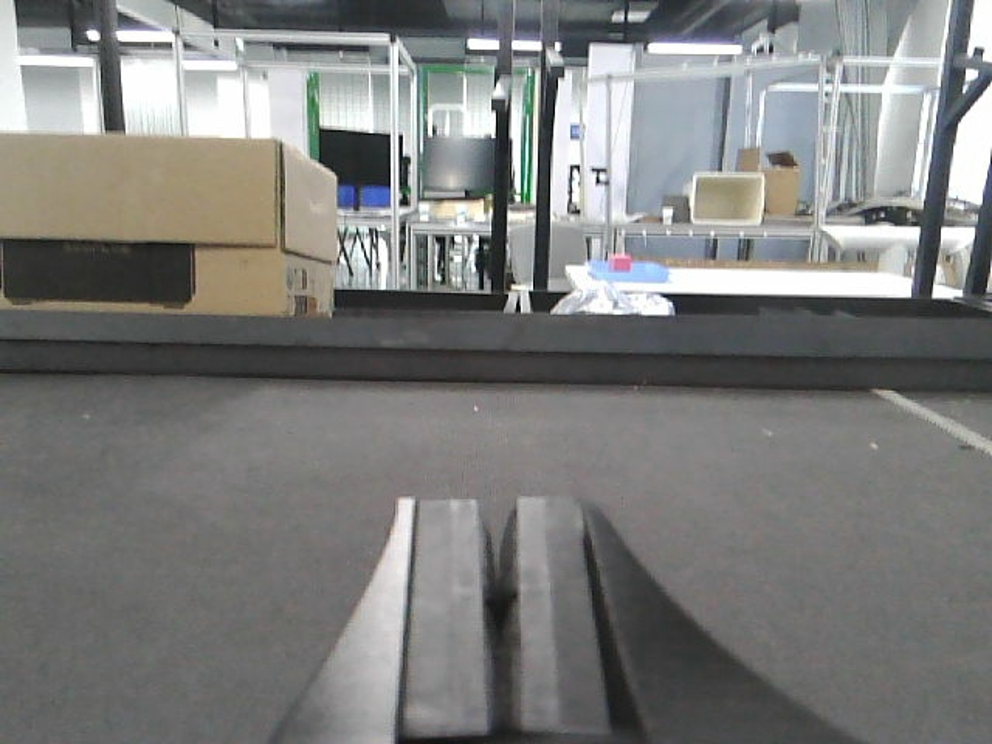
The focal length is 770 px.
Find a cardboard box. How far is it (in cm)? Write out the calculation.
Location: (115, 220)
Edge pixels: (165, 311), (170, 139)
Span in the image = √((170 − 165)² + (311 − 139)²) = 172 px
Real span ≈ 20.8 cm
Distance from the camera = focal length × real span / span in the image = 770 × 20.8 / 172 = 93.1 cm
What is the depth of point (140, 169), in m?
0.93
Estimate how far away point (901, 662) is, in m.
0.41
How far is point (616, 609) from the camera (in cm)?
8.7
